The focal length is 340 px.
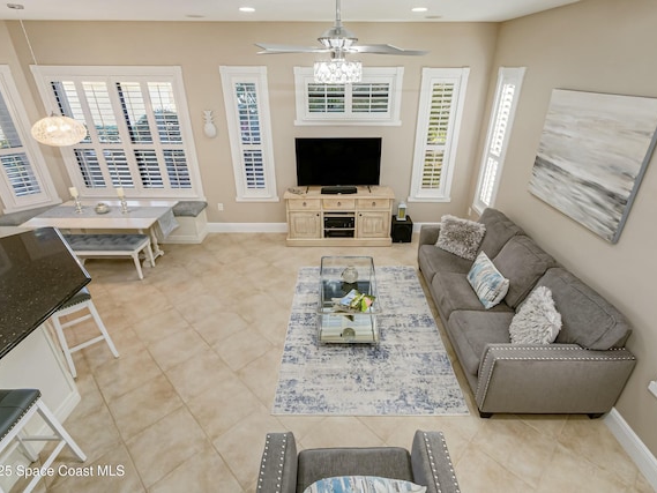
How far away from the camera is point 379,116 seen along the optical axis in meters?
4.83

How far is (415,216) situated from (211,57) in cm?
365

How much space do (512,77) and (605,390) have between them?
11.2ft

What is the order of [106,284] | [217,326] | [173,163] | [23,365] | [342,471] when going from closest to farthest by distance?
1. [342,471]
2. [23,365]
3. [217,326]
4. [106,284]
5. [173,163]

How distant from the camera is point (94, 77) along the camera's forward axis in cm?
469

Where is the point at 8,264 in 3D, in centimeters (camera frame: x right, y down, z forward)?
(-220, 13, 245)

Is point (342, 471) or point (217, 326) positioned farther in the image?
point (217, 326)

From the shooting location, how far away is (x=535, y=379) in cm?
235

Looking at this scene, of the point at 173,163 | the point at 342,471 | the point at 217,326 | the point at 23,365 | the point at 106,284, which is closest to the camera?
the point at 342,471

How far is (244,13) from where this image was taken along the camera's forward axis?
371cm

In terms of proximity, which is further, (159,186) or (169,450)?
(159,186)

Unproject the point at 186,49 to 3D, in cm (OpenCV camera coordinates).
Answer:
(-183, -255, 453)

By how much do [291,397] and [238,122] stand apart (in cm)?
378

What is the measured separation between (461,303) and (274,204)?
130 inches

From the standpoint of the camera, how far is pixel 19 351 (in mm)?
2291

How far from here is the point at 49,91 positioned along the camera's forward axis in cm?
475

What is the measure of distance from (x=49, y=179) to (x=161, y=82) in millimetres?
2204

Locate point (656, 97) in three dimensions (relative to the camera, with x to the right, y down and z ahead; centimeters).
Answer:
(213, -97, 217)

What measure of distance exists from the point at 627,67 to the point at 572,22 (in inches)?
34.8

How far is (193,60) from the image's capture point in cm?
459

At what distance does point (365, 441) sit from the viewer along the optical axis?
2463 millimetres

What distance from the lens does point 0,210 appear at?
4823mm

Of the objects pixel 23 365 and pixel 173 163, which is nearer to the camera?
pixel 23 365
